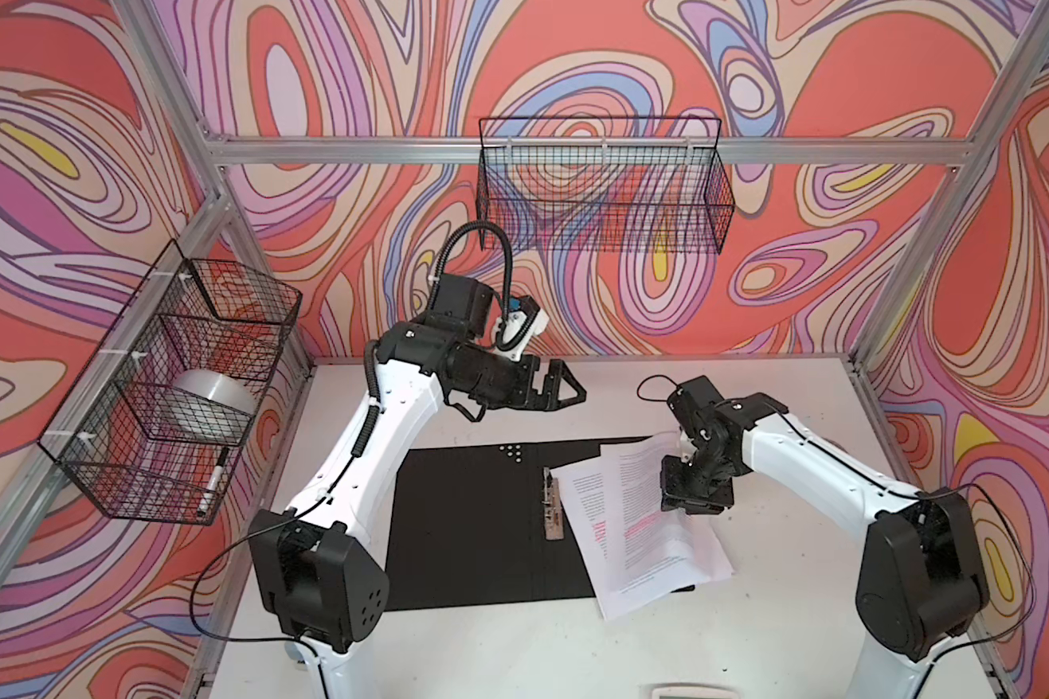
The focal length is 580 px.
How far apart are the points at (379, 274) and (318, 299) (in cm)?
14.3
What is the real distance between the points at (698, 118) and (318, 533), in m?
0.831
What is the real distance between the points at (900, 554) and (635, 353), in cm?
84.2
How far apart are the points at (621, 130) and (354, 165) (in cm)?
44.2
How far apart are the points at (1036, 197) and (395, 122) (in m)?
0.947
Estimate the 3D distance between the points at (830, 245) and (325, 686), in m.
1.069
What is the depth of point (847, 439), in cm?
110.8
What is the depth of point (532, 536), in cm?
97.3
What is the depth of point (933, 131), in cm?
93.1
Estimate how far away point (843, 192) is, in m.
1.016
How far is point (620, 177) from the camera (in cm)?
99.9
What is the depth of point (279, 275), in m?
1.098
